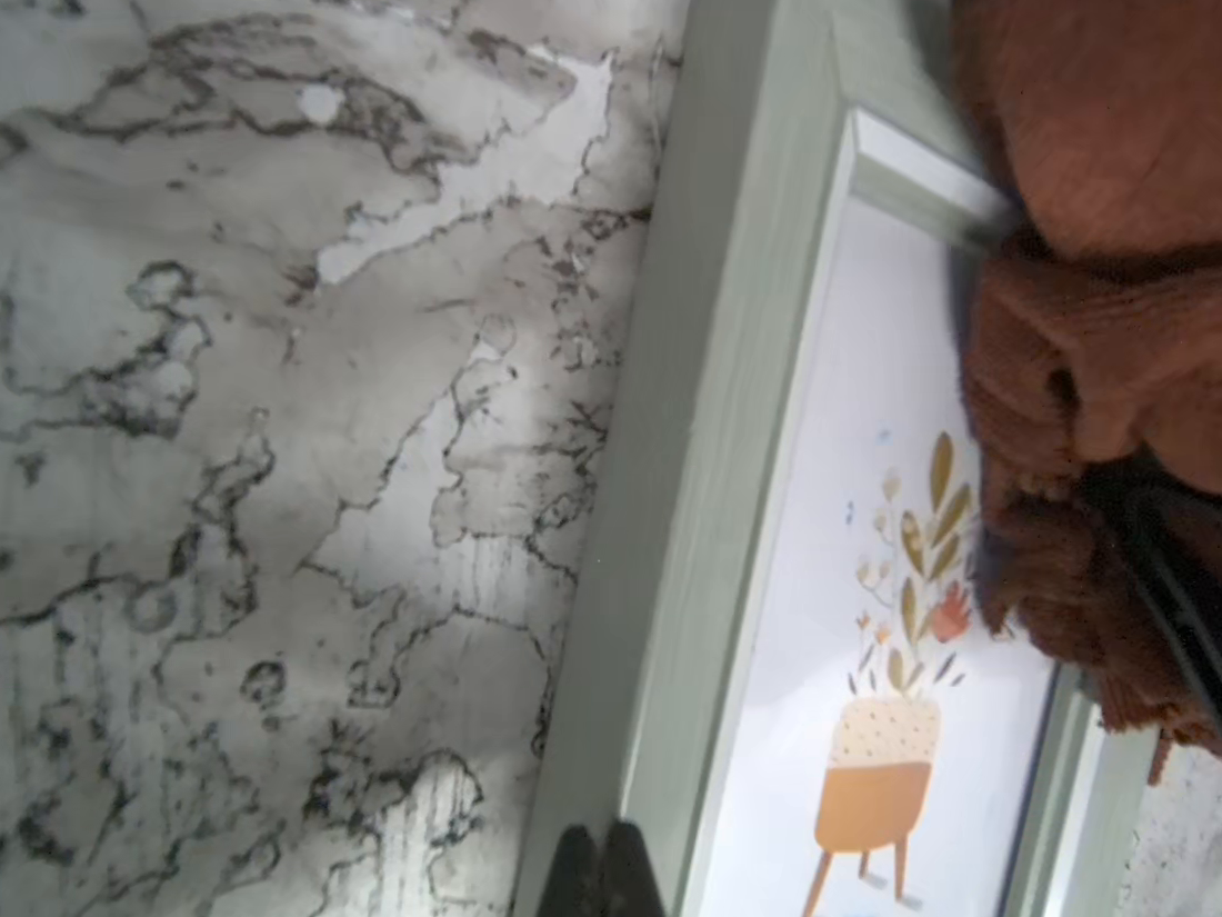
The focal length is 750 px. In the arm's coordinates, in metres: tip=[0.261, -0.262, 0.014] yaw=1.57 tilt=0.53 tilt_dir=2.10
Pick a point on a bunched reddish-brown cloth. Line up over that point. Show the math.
Bunched reddish-brown cloth: at (1220, 225)
Where the gripper would land: (550, 822)
Offset right in the picture ≈ 0.073 m
Offset up in the picture ≈ 0.074 m
Picture right, in the arm's axes = (cos(yaw), sin(yaw)) = (cos(1.57), sin(1.57)) = (0.001, 1.000)
Picture up, in the arm's axes = (-sin(yaw), cos(yaw)) = (-1.000, 0.001)
Move = offset right × picture right + offset up × picture up = 0.073 × (0.001, 1.000) + 0.074 × (-1.000, 0.001) = (-0.074, 0.073) m
New position = tip + move = (0.261, -0.262) + (-0.074, 0.073) = (0.187, -0.189) m
Length of the move = √((-0.074)² + 0.073²) = 0.104 m
Lined up already (within 0.02 m)? 0.104 ≥ 0.02, so no
